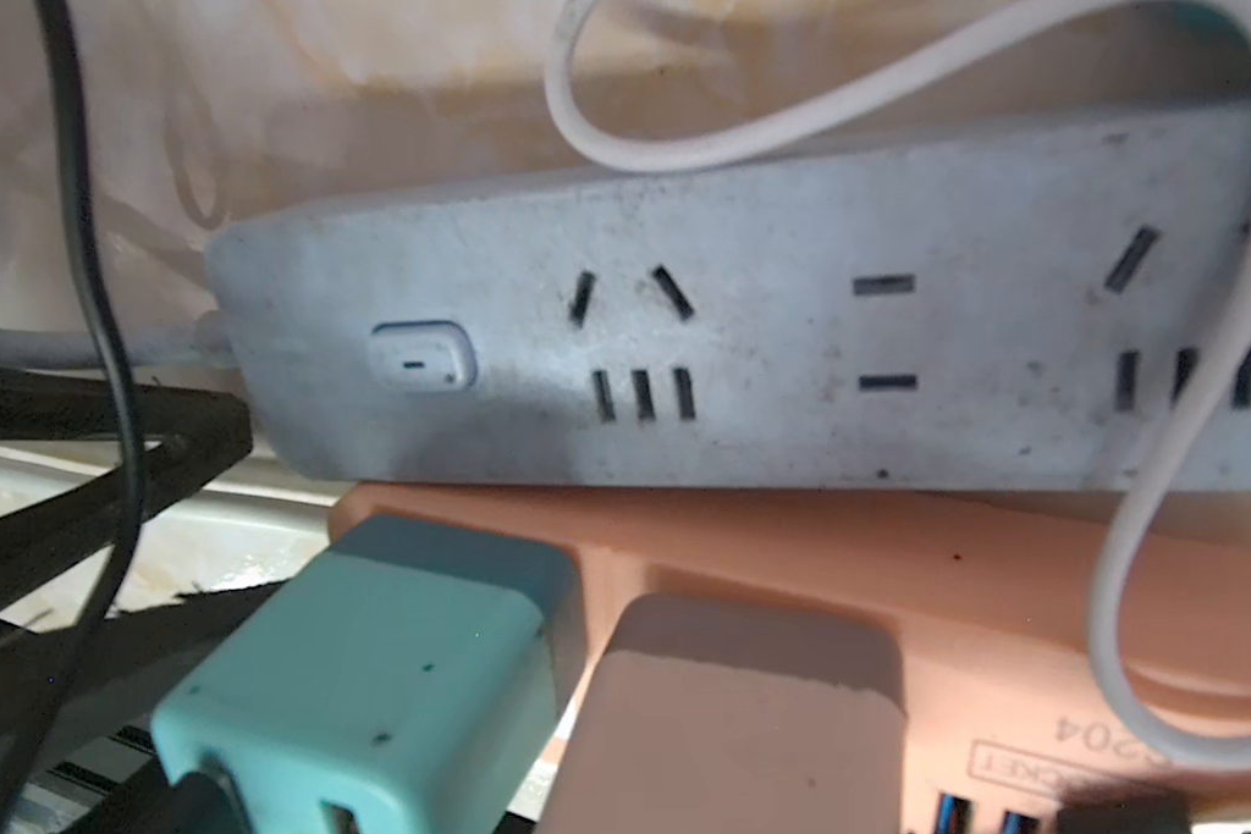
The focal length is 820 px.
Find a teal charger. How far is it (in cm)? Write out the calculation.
Pixel: (373, 710)
Endpoints: (252, 615), (522, 779)
Apparent size = √((522 − 252)² + (779 − 615)²) = 316 px
Actual size ≈ 4.5 cm
Distance = focal length × actual size / apparent size = 820 × 4.5 / 316 = 11.7 cm
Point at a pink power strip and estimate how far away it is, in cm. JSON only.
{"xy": [968, 578], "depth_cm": 12.0}
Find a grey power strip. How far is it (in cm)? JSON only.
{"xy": [919, 313], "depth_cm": 10.9}
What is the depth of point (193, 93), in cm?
15.5
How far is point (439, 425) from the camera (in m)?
0.137
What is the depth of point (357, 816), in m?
0.105
